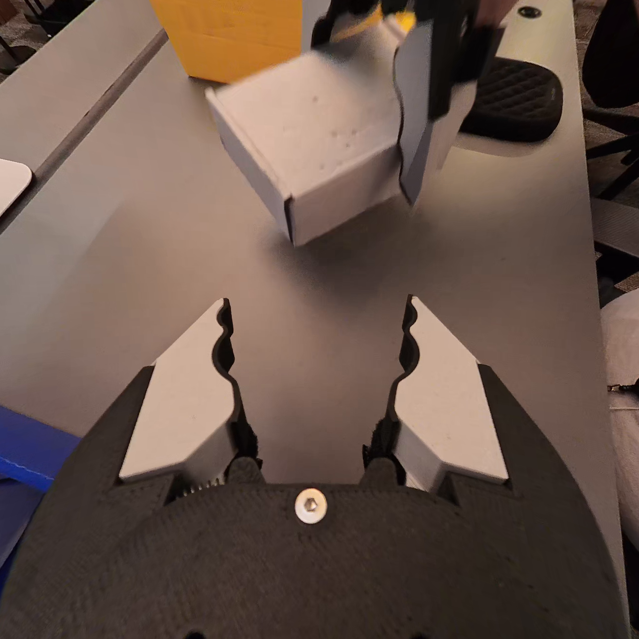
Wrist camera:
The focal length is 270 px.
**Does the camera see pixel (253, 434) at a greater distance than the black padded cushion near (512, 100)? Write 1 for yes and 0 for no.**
0

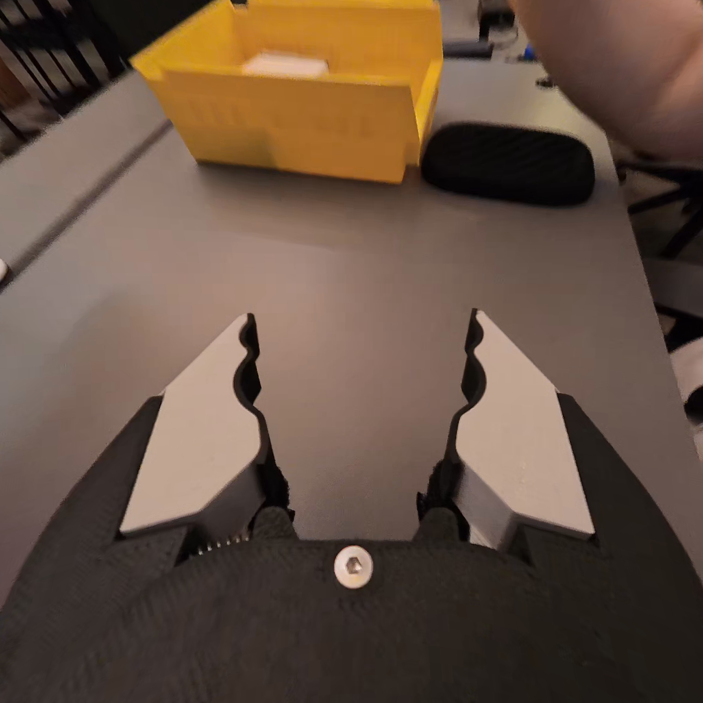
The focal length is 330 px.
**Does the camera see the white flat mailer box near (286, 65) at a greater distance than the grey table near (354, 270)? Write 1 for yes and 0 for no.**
1

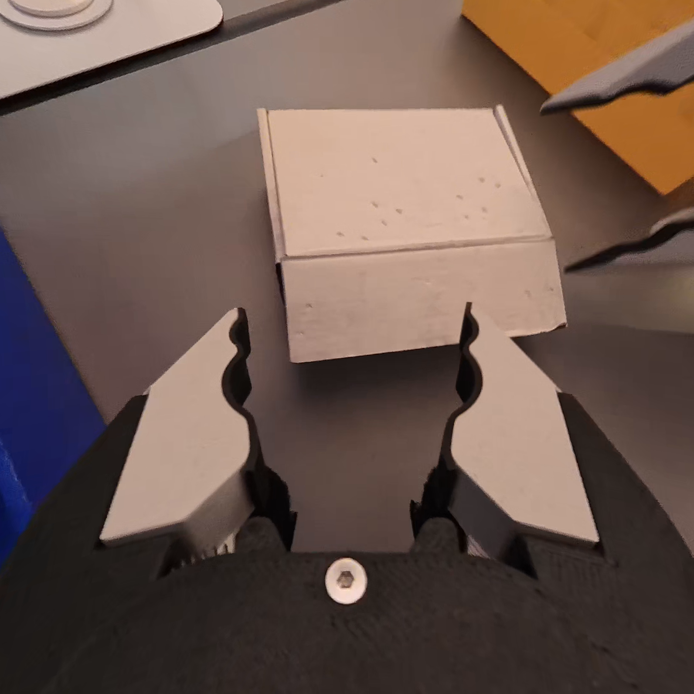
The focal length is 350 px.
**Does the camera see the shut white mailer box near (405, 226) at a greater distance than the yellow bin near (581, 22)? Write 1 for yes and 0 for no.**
0

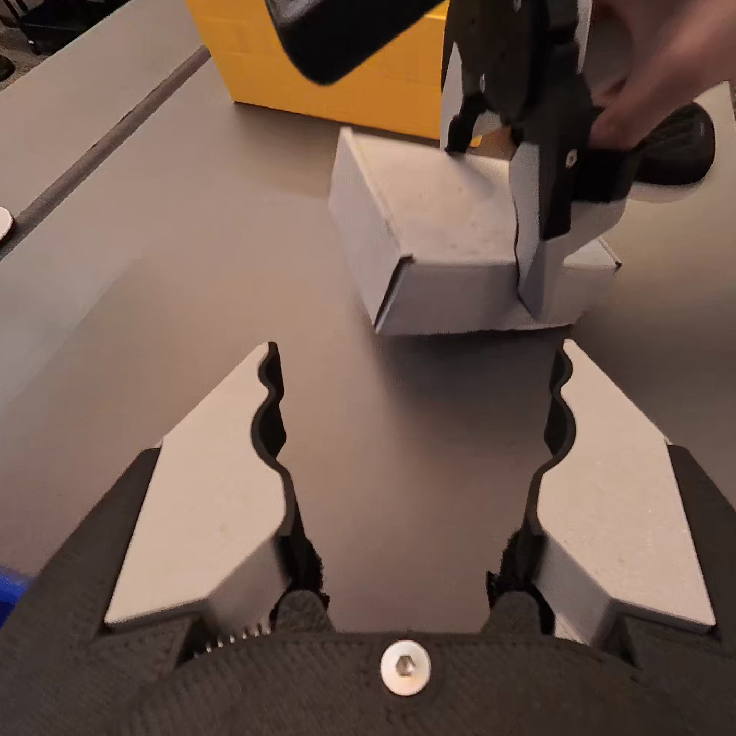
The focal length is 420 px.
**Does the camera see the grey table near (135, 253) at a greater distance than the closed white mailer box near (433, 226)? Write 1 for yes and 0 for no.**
1

